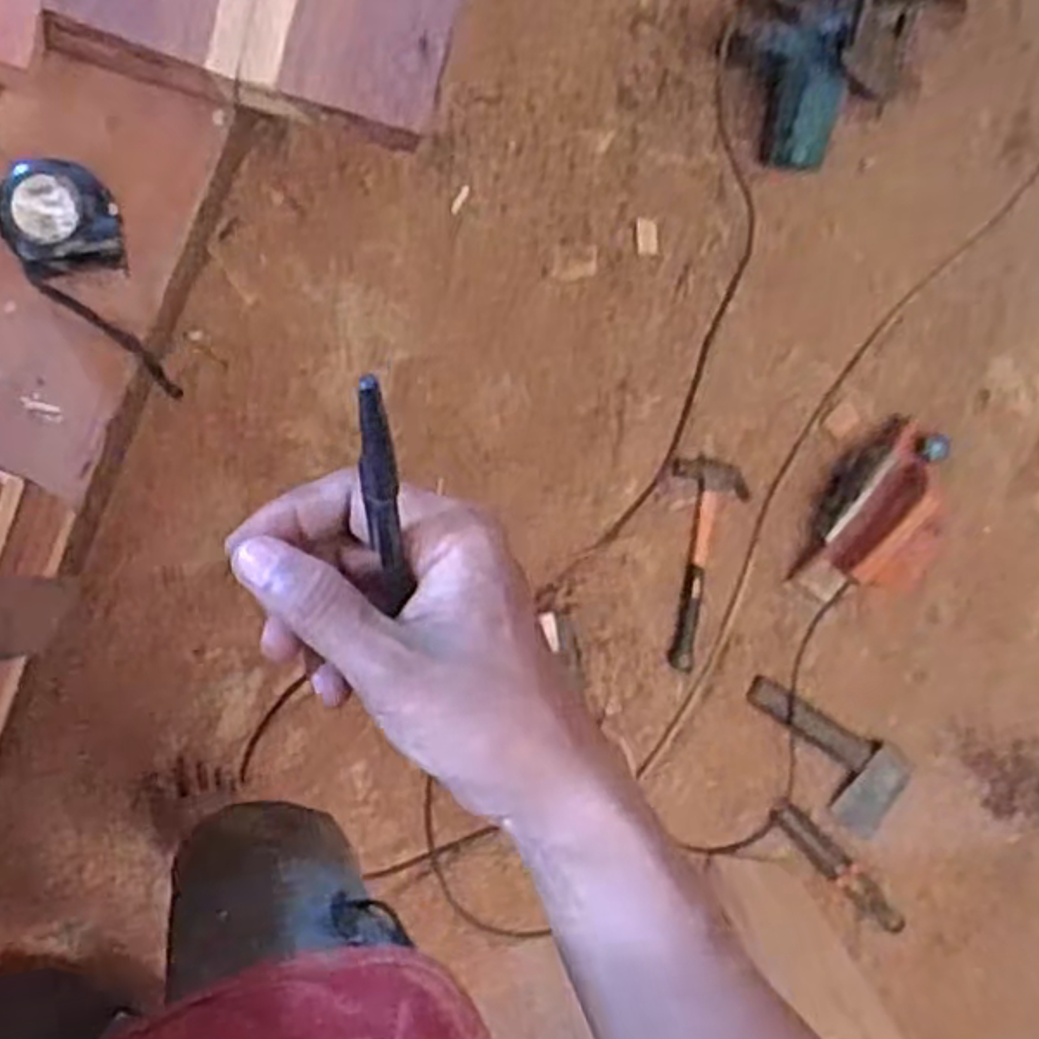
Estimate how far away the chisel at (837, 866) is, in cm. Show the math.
Edges: (776, 805), (902, 931)
Actual size ≈ 23.3 cm
Size in pixels = √((902 − 776)² + (931 − 805)²) = 178 px
Focal length ≈ 1100 px
Depth = focal length × actual size ÷ size in pixels = 1100 × 23.3 ÷ 178 = 144.0 cm
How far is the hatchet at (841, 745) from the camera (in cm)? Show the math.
Edges: (747, 694), (900, 797)
Actual size ≈ 24.0 cm
Size in pixels = √((900 − 747)² + (797 − 694)²) = 184 px
Depth = focal length × actual size ÷ size in pixels = 1100 × 24.0 ÷ 184 = 143.5 cm
